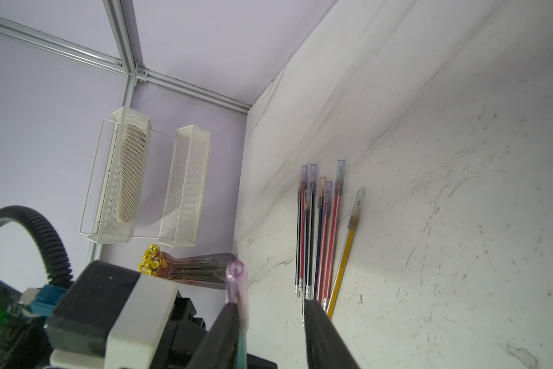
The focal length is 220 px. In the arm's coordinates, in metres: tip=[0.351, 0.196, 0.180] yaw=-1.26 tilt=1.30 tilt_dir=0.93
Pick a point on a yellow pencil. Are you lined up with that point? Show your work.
Yellow pencil: pixel (359, 199)
Going straight down, the gripper lands at: (474, 308)
Gap right in the picture ≈ -0.077 m
Gap up in the picture ≈ 0.109 m
Picture right, in the arm's axes = (cos(yaw), sin(yaw)) = (cos(-1.26), sin(-1.26)) = (0.306, -0.952)
Picture up, in the arm's axes = (-sin(yaw), cos(yaw)) = (0.952, 0.306)
Move = gap right · picture right + gap up · picture up = -0.077 · (0.306, -0.952) + 0.109 · (0.952, 0.306) = (0.080, 0.107) m
Target = tip + move = (0.351, 0.196) + (0.080, 0.107) = (0.431, 0.303) m
Length of the move = √(0.080² + 0.107²) = 0.134 m
Lined up (within 0.02 m)? 0.134 ≥ 0.02, so no
